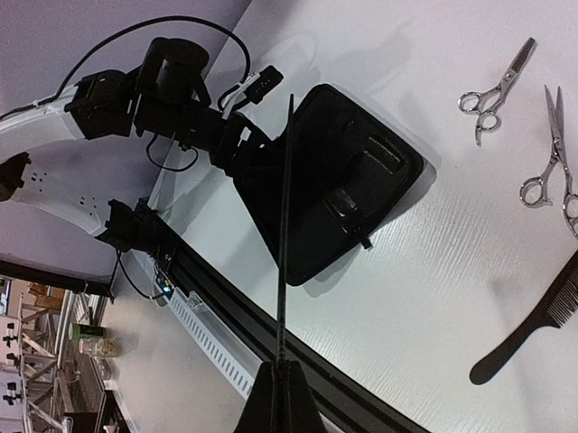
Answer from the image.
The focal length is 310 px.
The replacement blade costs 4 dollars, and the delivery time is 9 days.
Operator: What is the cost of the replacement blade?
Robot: The replacement blade costs 4 dollars.
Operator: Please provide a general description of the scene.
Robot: A robotic arm with white and black sections reaches towards a black case on a white table. Several hairdressing tools lie on the table nearby, and cluttered shelving is visible in the lower left background.
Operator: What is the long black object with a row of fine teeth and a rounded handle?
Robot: A comb.
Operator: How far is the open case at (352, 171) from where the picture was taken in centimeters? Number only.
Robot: 36.2
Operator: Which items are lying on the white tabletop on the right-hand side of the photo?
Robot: Two pairs of scissors and a comb.
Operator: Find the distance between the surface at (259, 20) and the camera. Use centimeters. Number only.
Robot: 67.0
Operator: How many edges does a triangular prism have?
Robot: Nine edges.
